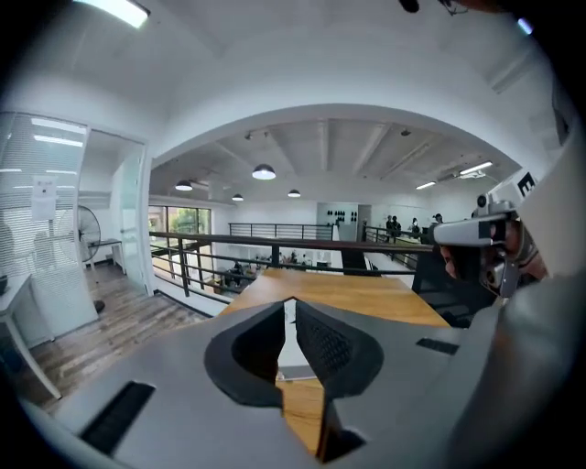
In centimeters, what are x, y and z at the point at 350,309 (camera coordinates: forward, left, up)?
(55.6, -26.9, -34.1)

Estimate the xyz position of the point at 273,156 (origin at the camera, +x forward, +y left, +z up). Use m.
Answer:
(4.564, 0.654, 2.855)

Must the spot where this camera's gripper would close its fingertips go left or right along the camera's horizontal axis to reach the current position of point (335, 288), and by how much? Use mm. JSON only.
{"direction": "right", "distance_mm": 255}

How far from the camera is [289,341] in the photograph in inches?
12.41

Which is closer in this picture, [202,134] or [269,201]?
[202,134]

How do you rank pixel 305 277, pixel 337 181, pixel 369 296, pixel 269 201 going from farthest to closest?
pixel 269 201
pixel 337 181
pixel 305 277
pixel 369 296

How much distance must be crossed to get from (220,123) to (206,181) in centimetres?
414.6

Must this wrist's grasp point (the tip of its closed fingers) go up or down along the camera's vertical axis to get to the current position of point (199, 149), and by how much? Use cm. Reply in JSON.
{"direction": "up", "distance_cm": 271.4}

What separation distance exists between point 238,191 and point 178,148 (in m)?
6.005

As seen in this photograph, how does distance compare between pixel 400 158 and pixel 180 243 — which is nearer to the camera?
pixel 180 243

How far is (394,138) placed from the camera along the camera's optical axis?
2.965 meters

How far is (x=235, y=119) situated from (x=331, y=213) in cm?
744.5

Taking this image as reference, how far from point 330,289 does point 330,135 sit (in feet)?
14.457

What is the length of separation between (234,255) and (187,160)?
19.365ft

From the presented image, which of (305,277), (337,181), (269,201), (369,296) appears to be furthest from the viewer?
(269,201)

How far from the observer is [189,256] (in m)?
5.739

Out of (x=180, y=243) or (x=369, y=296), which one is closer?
(x=369, y=296)

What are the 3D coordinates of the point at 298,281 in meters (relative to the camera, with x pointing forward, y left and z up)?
(0.848, -0.042, -0.300)

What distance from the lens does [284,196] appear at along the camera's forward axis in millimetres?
6959

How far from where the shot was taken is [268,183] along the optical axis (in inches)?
269.55

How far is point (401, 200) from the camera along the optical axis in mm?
6043

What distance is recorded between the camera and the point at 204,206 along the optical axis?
609.8cm

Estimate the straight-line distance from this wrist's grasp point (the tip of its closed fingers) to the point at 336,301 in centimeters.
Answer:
62.2

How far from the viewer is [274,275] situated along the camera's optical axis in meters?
0.938

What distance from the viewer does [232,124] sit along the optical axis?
1.129m

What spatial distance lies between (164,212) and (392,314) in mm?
6818

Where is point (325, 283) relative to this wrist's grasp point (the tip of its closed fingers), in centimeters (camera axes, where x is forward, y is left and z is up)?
(72.0, -20.8, -25.6)
